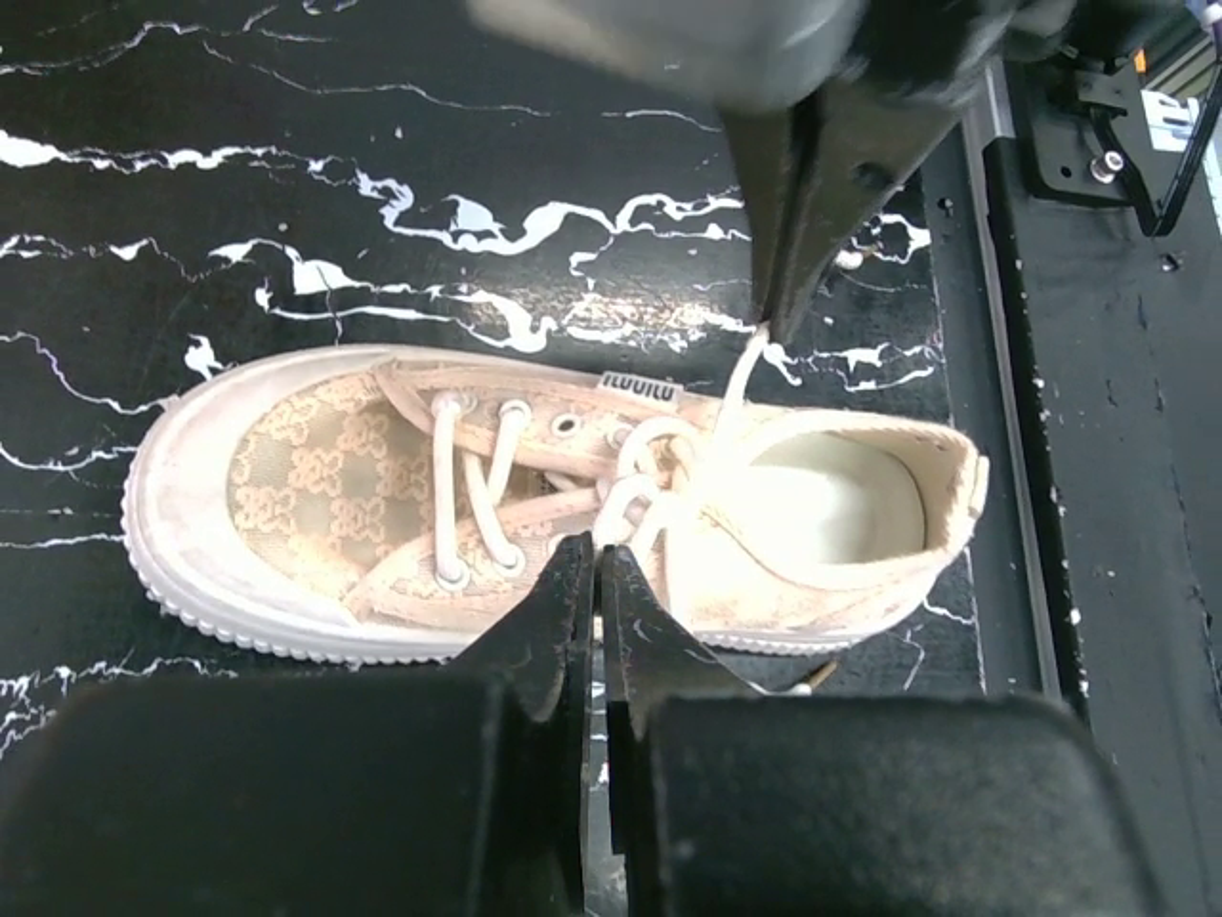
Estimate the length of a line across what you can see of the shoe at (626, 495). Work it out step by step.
Real size: about 22.9 cm
Opposite edges: (124, 507), (983, 487)
Size in pixels = sqrt((983 - 124)^2 + (507 - 487)^2) = 859 px
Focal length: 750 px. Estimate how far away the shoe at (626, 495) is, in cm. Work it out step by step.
Depth = focal length * real size / size in pixels = 750 * 22.9 / 859 = 20.0 cm
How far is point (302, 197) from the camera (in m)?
0.272
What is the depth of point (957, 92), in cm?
10.3
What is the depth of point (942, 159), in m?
0.350
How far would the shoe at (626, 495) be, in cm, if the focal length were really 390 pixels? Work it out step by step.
Depth = focal length * real size / size in pixels = 390 * 22.9 / 859 = 10.4 cm
